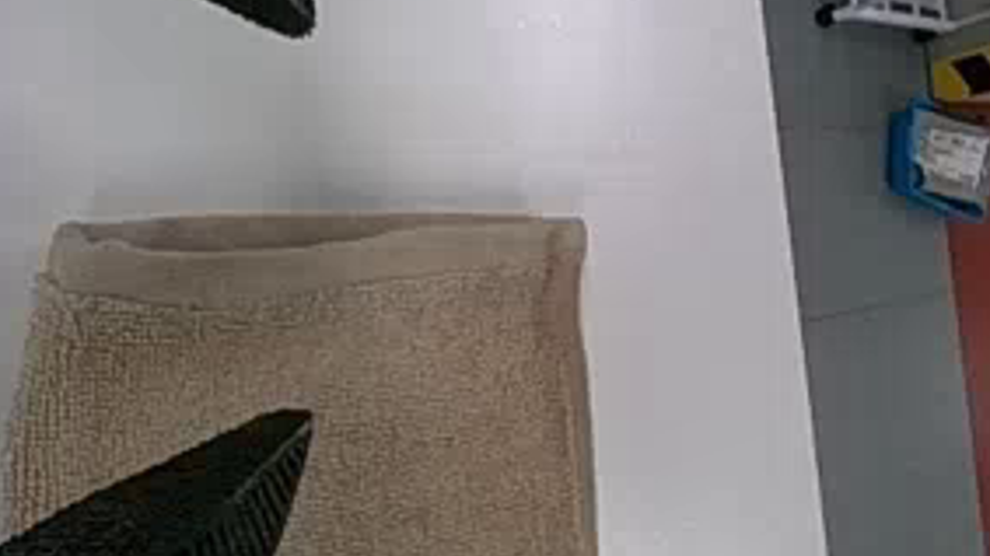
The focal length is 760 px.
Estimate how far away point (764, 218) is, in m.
0.352
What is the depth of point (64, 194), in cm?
20.2
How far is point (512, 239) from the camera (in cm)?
26.1
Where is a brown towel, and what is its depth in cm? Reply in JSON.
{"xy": [393, 323], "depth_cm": 24.3}
